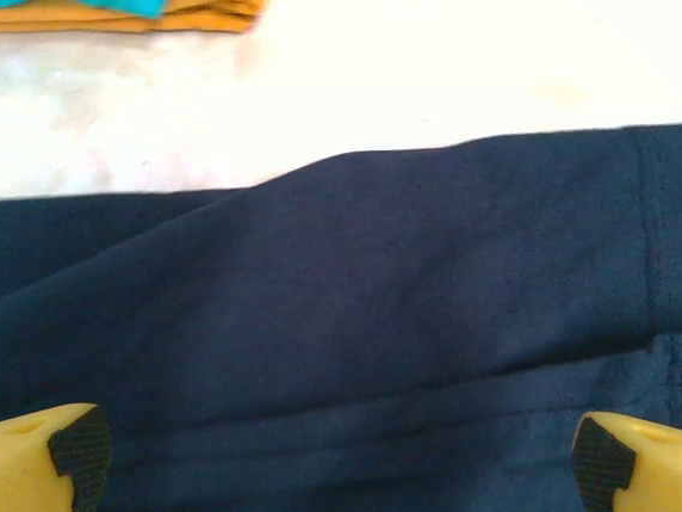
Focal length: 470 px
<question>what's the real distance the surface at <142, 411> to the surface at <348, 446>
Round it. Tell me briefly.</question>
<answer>Approximately 8 cm.</answer>
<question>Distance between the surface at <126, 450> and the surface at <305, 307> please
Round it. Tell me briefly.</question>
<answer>Somewhere around 8 cm.</answer>
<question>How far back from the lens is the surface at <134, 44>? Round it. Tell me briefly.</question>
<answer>About 25 cm from the camera.</answer>
